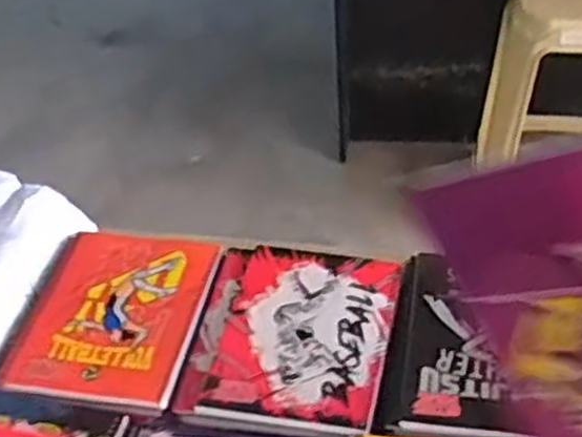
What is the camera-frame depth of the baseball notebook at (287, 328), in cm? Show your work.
Edge pixels: (198, 325), (386, 357)
Physical size across the line of sight: about 17.0 cm
Size in the image = sqrt((386 - 198)^2 + (357 - 325)^2) = 191 px
Focal length: about 820 px
Depth = focal length * physical size / size in the image = 820 * 17.0 / 191 = 73.0 cm
